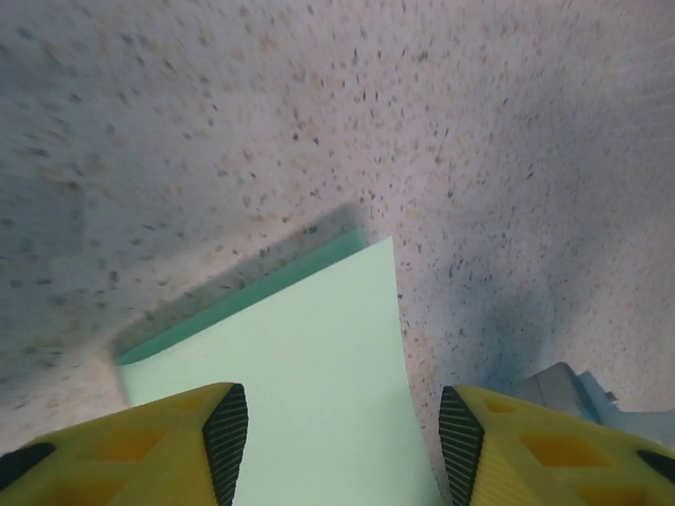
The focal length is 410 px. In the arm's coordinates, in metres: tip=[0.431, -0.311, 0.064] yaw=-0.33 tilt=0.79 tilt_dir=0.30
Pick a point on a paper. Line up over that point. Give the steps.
Paper: at (306, 369)
Spot straight below the gripper: (244, 353)
Error right in the image ~ 0.023 m
Error up in the image ~ -0.010 m
Image right, in the arm's axes = (cos(yaw), sin(yaw)) = (cos(-0.33), sin(-0.33)) = (0.946, -0.324)
Image up, in the arm's axes = (-sin(yaw), cos(yaw)) = (0.324, 0.946)
Move = error right * image right + error up * image up = 0.023 * (0.946, -0.324) + (-0.010) * (0.324, 0.946) = (0.019, -0.017) m
New position = tip + move = (0.431, -0.311) + (0.019, -0.017) = (0.450, -0.328) m
Distance to move = sqrt(0.019**2 + (-0.017)**2) = 0.025 m
Already lined up (within 0.02 m)? 0.025 >= 0.02, so no
